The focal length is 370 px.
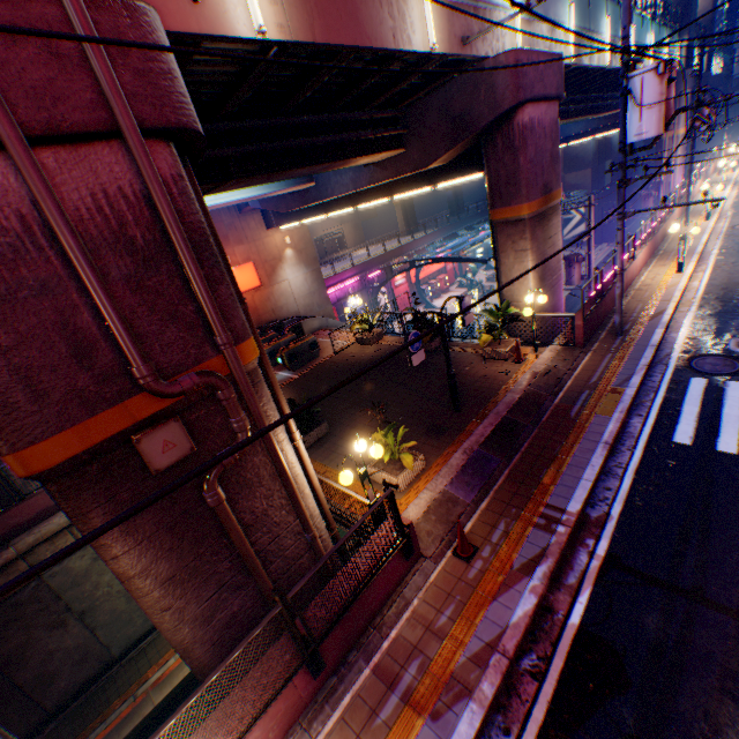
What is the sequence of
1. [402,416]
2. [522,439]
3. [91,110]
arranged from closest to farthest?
[91,110]
[522,439]
[402,416]

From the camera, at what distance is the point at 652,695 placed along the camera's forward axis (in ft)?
16.2

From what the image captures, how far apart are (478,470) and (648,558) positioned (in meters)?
3.44

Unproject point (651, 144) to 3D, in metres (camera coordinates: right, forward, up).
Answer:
(7.92, 10.37, 6.30)

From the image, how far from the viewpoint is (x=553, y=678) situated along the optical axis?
5371mm

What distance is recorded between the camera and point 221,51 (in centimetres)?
656

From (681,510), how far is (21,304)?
10.8m

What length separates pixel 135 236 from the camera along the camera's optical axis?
4.54 m

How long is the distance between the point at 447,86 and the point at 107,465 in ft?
44.9

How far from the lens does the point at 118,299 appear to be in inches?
177

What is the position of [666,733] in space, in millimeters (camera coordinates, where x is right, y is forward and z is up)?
(3712, 4613, -4548)

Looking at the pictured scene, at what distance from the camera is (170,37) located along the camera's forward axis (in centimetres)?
529

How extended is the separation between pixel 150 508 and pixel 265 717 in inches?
128

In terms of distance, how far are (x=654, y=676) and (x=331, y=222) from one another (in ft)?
201

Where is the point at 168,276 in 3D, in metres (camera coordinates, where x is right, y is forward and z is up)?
(-2.65, 4.85, 1.22)

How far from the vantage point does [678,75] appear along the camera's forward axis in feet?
97.2

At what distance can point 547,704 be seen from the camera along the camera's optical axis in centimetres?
513

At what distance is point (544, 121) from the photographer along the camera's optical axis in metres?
12.3

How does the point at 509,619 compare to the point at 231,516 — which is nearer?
the point at 231,516

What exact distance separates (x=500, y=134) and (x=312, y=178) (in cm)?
892

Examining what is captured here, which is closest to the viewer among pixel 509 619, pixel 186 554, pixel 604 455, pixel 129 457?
pixel 129 457

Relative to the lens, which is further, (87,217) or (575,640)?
(575,640)
